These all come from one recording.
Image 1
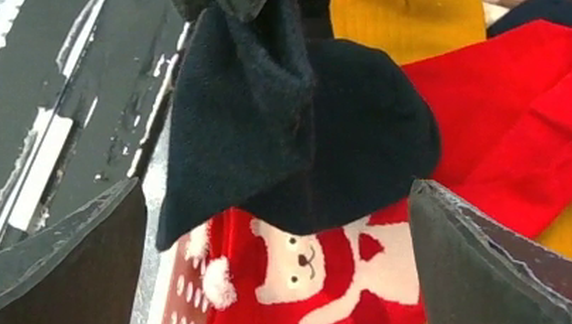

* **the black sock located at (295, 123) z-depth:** 14.1 cm
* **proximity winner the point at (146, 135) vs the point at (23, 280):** the point at (23, 280)
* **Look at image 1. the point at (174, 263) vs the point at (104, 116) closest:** the point at (174, 263)
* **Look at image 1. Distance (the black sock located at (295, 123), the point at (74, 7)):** 30.5 cm
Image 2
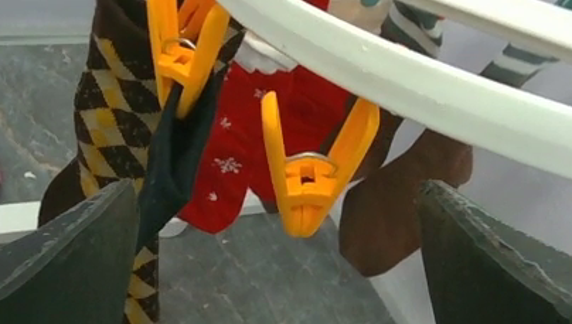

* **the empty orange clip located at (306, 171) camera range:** 19.1 cm
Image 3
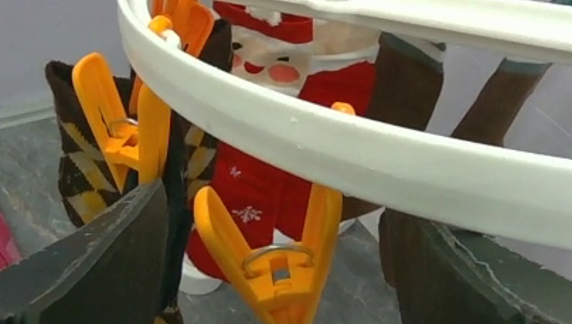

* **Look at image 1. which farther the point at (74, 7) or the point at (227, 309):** the point at (74, 7)
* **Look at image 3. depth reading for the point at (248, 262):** 15.6 cm
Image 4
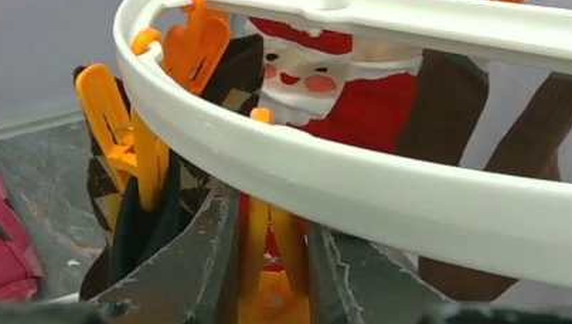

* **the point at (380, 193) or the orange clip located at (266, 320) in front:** the point at (380, 193)
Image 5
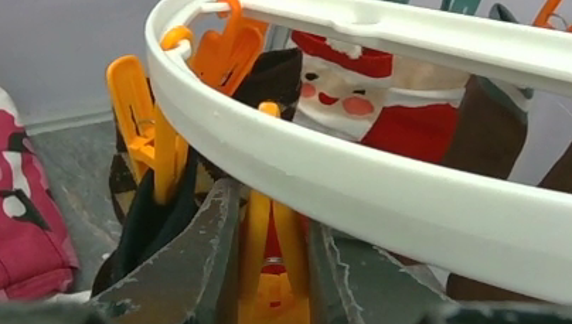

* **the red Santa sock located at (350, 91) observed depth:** 24.2 cm
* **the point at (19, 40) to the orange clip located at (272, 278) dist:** 63.9 cm
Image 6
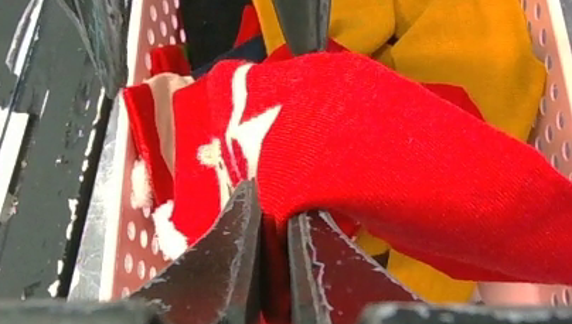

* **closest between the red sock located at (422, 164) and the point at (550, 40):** the red sock located at (422, 164)
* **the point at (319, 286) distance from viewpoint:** 8.5 cm
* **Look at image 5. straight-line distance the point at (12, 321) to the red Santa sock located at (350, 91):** 21.5 cm
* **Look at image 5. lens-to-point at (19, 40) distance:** 67.9 cm
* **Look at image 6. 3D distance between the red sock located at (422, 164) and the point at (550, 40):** 19.7 cm
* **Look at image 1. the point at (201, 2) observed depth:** 12.4 cm
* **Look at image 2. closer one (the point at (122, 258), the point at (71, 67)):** the point at (122, 258)
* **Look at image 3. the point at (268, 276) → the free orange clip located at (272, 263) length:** 0.3 cm
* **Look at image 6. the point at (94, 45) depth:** 18.9 cm
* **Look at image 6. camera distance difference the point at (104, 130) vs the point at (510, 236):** 25.2 cm
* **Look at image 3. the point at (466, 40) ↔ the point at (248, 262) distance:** 9.1 cm
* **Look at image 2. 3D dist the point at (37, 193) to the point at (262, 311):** 24.8 cm
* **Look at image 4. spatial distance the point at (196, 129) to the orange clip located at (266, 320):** 4.4 cm
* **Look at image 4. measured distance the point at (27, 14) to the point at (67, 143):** 15.0 cm
